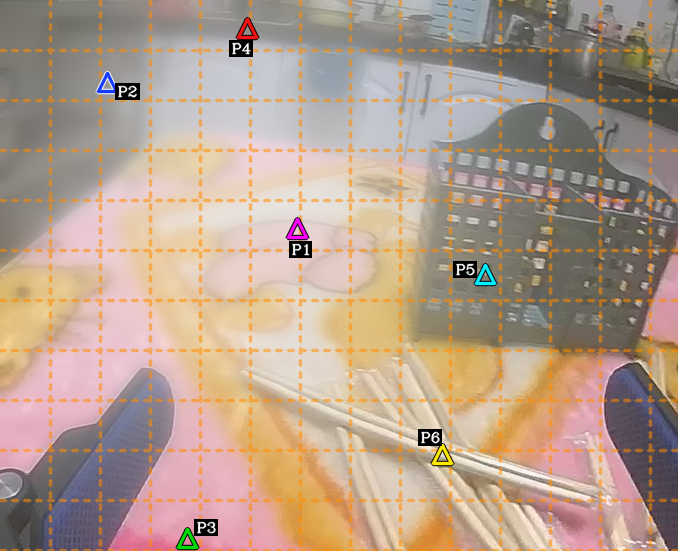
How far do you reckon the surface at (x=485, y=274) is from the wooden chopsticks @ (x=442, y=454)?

13.7 cm

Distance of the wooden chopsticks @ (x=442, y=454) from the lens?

23.8 cm

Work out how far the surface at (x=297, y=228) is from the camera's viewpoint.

50.3 cm

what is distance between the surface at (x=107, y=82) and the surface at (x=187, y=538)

163.8 cm

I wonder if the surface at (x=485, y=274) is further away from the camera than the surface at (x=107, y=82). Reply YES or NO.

NO

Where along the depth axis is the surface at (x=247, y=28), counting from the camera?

144.5 cm

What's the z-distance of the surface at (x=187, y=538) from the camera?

19.3 cm

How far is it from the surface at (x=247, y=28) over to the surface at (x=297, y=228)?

119.0 cm

